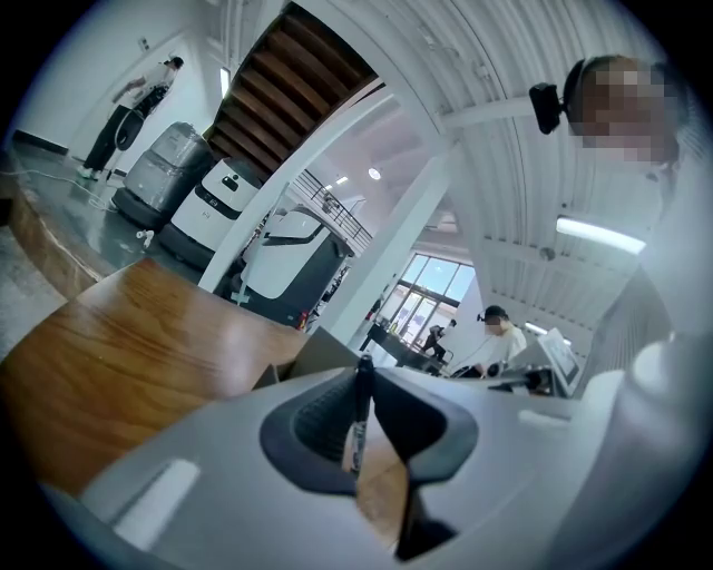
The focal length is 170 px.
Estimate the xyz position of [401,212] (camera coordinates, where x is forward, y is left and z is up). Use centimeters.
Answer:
(129.0, -33.8, 60.3)

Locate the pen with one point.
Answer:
(358,429)

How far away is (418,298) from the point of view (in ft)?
21.738

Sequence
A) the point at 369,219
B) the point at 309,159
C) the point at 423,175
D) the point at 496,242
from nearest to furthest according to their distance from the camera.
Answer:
1. the point at 309,159
2. the point at 423,175
3. the point at 496,242
4. the point at 369,219

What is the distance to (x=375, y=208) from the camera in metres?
7.043

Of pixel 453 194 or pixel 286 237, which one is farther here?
pixel 453 194

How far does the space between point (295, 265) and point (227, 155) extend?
208.6 cm

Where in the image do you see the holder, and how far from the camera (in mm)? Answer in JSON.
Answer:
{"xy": [319, 347], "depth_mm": 231}

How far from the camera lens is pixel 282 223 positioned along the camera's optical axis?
4.140ft

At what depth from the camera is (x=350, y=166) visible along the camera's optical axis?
5.534 meters

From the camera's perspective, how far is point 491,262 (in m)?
2.609

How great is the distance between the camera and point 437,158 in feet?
4.578

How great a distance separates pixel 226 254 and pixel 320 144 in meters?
0.925

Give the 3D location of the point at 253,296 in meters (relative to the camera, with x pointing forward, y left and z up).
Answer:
(1.175, 0.827, -0.087)

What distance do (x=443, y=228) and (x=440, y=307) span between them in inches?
125.31

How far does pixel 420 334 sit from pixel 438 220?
14.222 ft

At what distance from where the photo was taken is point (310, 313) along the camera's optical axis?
1.457 m

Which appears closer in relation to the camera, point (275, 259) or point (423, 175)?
point (275, 259)

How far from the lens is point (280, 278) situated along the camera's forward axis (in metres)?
1.253
